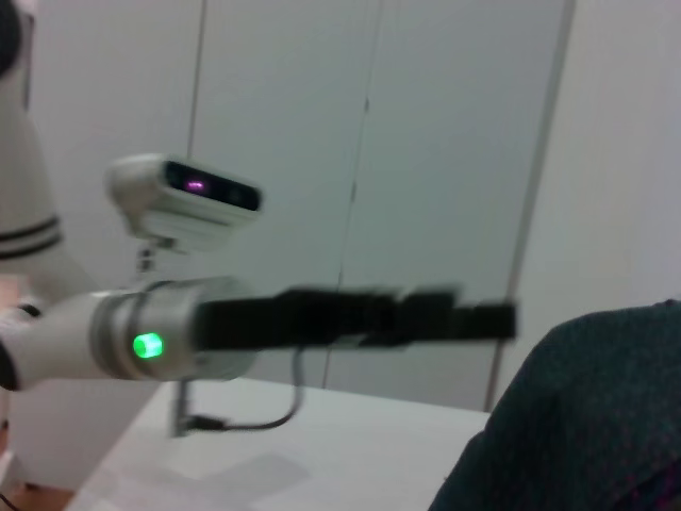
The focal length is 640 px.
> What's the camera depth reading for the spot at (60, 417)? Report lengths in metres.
Depth: 1.48 meters.
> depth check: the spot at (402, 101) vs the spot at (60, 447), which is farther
The more distant is the spot at (60, 447).
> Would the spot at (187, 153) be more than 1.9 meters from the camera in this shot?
No
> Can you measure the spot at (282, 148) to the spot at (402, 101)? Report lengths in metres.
Roughly 0.25 meters in a straight line.
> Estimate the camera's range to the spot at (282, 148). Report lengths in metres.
Maybe 1.28 meters.
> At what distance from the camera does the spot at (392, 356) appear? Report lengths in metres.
Its depth is about 1.33 meters.
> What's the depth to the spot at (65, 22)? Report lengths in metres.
Looks like 1.28 meters.
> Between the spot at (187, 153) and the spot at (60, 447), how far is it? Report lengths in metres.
Straight line: 0.76 meters.
